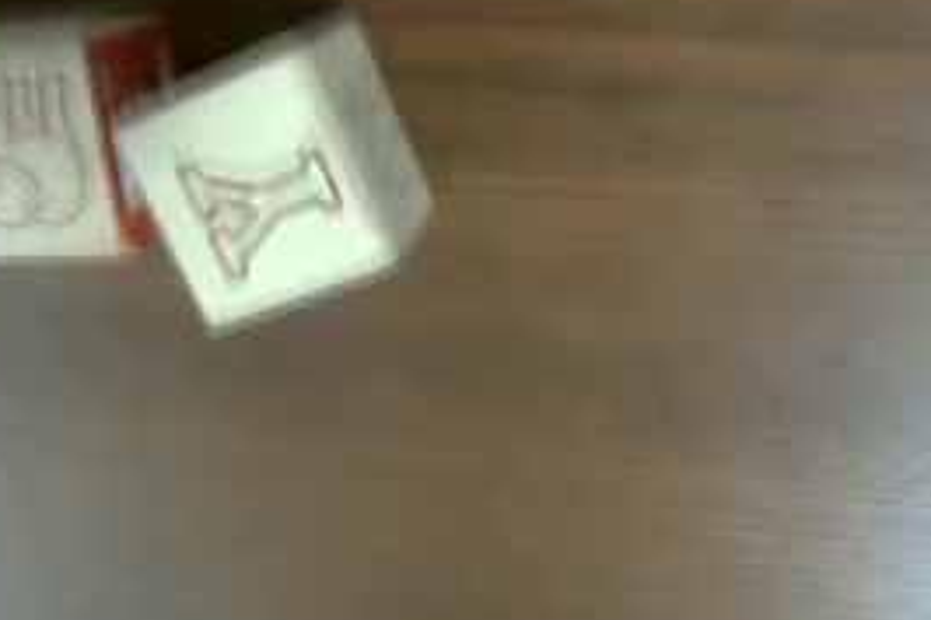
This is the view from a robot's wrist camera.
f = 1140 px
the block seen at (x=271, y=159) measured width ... 0.036 m
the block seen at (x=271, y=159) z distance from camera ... 0.142 m
